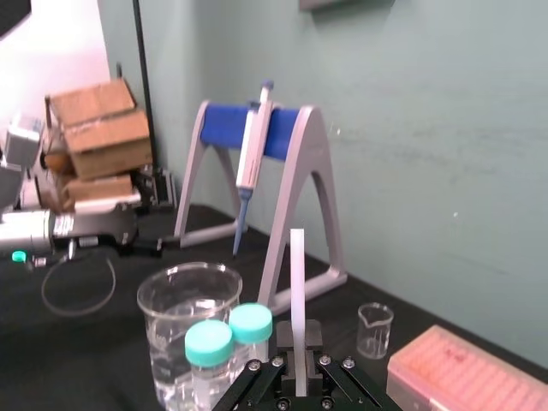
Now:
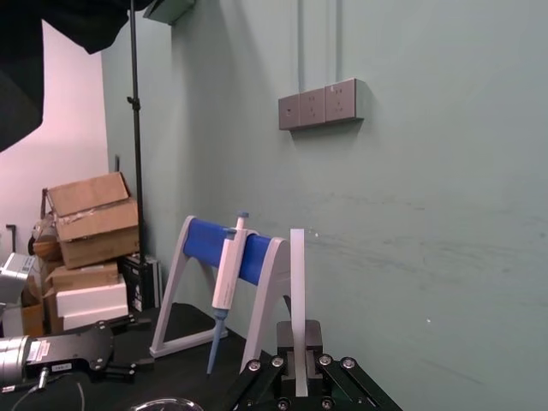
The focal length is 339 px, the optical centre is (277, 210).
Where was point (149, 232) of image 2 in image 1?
[159, 144]
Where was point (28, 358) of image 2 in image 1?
[54, 231]
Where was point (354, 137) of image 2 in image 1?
[386, 15]
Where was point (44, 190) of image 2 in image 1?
[47, 99]
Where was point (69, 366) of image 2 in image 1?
[96, 240]
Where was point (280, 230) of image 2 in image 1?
hidden
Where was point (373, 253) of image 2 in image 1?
[401, 146]
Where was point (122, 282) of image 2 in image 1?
[136, 193]
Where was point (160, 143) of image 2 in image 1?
[164, 43]
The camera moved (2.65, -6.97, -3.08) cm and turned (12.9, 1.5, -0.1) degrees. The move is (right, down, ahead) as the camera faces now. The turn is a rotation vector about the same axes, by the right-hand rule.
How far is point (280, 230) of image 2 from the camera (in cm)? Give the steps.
In image 1: hidden, so can't triangulate
Estimated depth ≈ 102.1 cm
